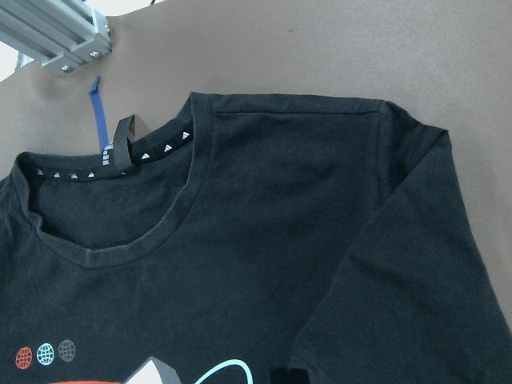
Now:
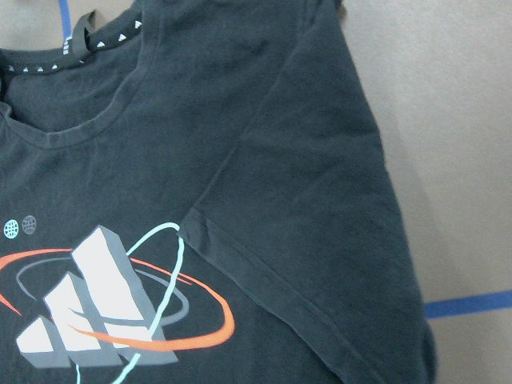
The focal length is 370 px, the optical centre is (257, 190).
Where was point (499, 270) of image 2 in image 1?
out of view
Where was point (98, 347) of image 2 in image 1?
out of view
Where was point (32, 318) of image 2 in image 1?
out of view
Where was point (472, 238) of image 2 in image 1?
out of view
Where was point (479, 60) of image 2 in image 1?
out of view
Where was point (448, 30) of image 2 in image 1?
out of view
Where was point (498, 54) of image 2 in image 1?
out of view
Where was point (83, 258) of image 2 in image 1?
out of view
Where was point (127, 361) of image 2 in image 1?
out of view
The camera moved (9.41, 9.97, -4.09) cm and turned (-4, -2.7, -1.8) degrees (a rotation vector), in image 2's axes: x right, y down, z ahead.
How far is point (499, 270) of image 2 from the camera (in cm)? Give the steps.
In image 1: out of view, so can't triangulate
Depth ≈ 22.0 cm
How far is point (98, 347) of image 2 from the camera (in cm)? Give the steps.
In image 1: out of view, so can't triangulate
Depth ≈ 29.2 cm
